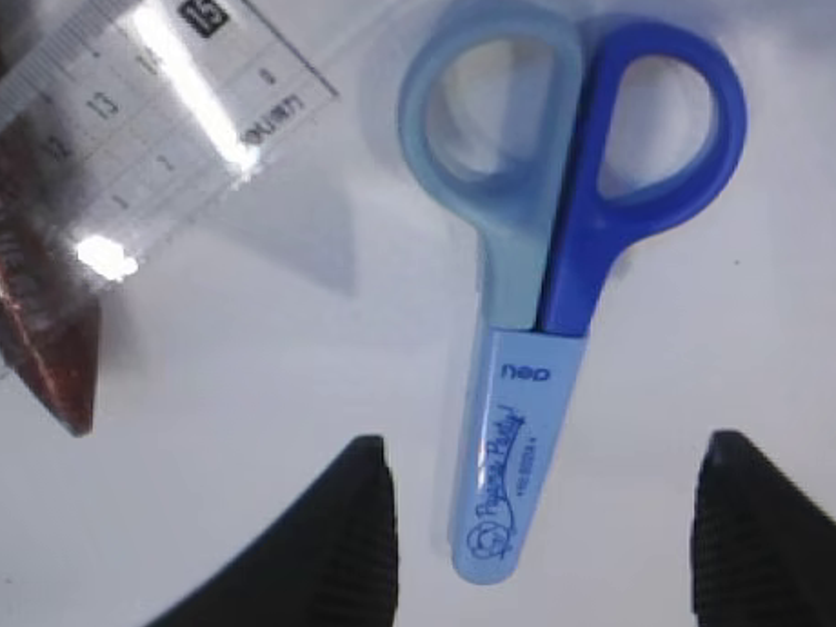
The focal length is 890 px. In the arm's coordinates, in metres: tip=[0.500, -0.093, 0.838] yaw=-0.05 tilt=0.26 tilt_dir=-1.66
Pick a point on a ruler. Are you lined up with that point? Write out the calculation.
Ruler: at (160, 97)
Spot straight below the gripper: (539, 289)
Error right in the picture ≈ -0.051 m
Error up in the picture ≈ 0.038 m
Picture right, in the arm's axes = (cos(yaw), sin(yaw)) = (cos(-0.05), sin(-0.05)) = (0.999, -0.050)
Picture up, in the arm's axes = (-sin(yaw), cos(yaw)) = (0.050, 0.999)
Move = error right × picture right + error up × picture up = -0.051 × (0.999, -0.050) + 0.038 × (0.050, 0.999) = (-0.049, 0.041) m
Goal = tip + move = (0.500, -0.093) + (-0.049, 0.041) = (0.451, -0.052) m
Length of the move = √((-0.049)² + 0.041²) = 0.064 m
Lined up (within 0.02 m)? 0.064 ≥ 0.02, so no
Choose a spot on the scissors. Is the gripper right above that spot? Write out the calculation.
Scissors: at (553, 235)
Spot straight below the gripper: (539, 289)
Error right in the picture ≈ 0.002 m
Error up in the picture ≈ 0.008 m
Picture right, in the arm's axes = (cos(yaw), sin(yaw)) = (cos(-0.05), sin(-0.05)) = (0.999, -0.050)
Picture up, in the arm's axes = (-sin(yaw), cos(yaw)) = (0.050, 0.999)
Move = error right × picture right + error up × picture up = 0.002 × (0.999, -0.050) + 0.008 × (0.050, 0.999) = (0.002, 0.008) m
Goal = tip + move = (0.500, -0.093) + (0.002, 0.008) = (0.502, -0.085) m
Length of the move = √(0.002² + 0.008²) = 0.008 m
Lined up (within 0.02 m)? 0.008 < 0.02, so yes
